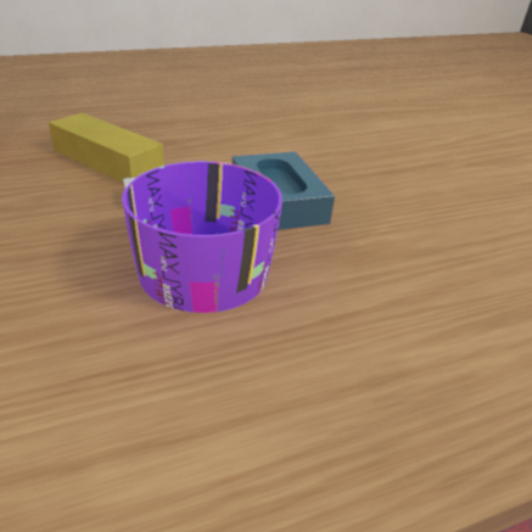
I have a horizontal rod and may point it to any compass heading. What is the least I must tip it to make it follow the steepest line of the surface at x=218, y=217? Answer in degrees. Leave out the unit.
84
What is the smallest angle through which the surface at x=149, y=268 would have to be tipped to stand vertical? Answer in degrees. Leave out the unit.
6
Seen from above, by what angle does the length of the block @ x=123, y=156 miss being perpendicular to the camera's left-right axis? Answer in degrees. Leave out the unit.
56
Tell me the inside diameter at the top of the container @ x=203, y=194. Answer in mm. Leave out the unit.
104
